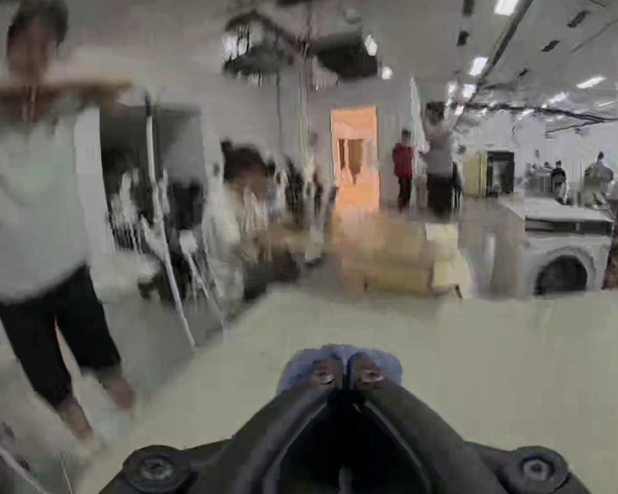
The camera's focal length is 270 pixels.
From the look of it, the spot at pixel [372, 112] is 18.4 ft from the camera.
From the look of it, the spot at pixel [260, 109] is 18.2 ft from the camera.
From the look of it, the spot at pixel [179, 445] is 1.7 ft from the camera.
From the look of it, the spot at pixel [535, 383] is 1.6 ft from the camera.
From the look of it, the spot at pixel [223, 125] is 15.5 ft from the camera.
From the look of it, the spot at pixel [300, 120] is 18.6 ft from the camera.
The range from the camera to the spot at pixel [488, 360] is 2.1 ft.
The distance separating the spot at pixel [223, 125] and the spot at pixel [179, 445] is roughly 17.2 ft.
